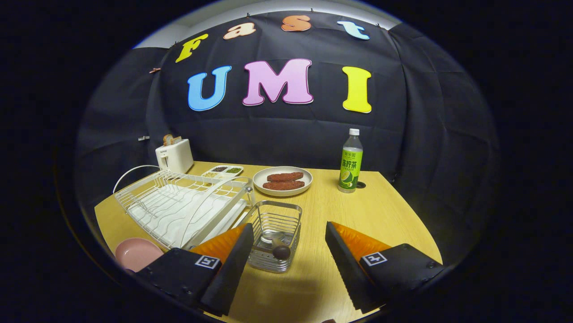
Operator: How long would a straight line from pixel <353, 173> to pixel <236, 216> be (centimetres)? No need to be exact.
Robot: Roughly 35 cm.
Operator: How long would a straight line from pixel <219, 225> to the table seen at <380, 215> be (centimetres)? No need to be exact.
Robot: Roughly 37 cm.
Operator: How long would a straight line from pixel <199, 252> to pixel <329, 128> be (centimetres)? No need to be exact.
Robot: Roughly 72 cm.
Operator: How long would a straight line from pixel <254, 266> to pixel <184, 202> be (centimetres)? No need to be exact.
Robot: Roughly 31 cm.
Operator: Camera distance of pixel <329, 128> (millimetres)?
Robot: Roughly 683 mm.
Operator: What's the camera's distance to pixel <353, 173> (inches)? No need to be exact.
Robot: Around 16 in.
